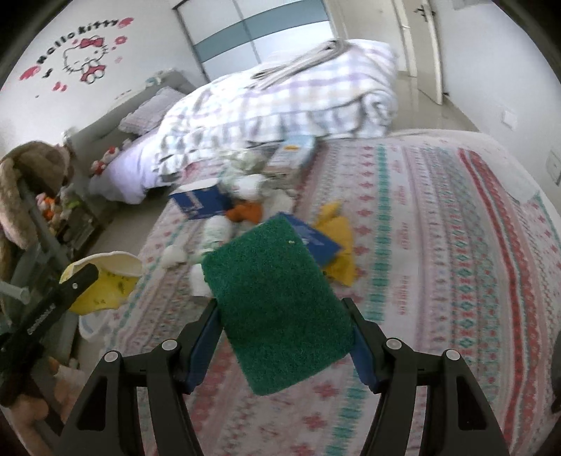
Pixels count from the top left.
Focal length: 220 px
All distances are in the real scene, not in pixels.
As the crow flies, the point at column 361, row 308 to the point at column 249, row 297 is 117 millimetres.
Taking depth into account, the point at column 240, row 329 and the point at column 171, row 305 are 186 millimetres apart.
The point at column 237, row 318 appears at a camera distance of 99 millimetres.
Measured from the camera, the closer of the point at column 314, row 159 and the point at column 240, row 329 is the point at column 240, row 329.
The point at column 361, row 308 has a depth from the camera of 176 millimetres.
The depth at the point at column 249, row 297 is 103 millimetres.
